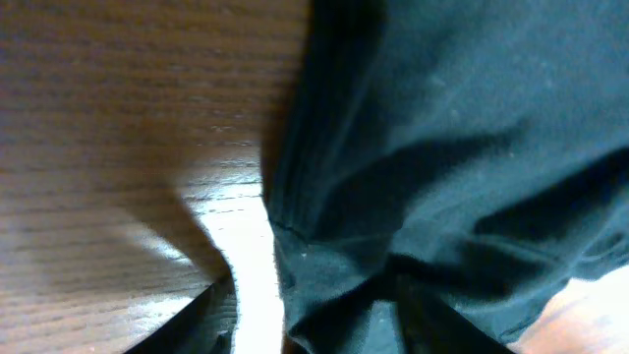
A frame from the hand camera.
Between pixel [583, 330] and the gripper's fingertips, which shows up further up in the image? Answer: The gripper's fingertips.
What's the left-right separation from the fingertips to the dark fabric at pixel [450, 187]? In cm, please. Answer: 4.2cm to the right.
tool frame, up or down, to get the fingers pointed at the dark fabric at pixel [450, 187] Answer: Up.
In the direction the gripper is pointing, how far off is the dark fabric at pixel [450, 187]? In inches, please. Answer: 0.6in.
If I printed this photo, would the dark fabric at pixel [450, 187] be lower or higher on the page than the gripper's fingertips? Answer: Higher.
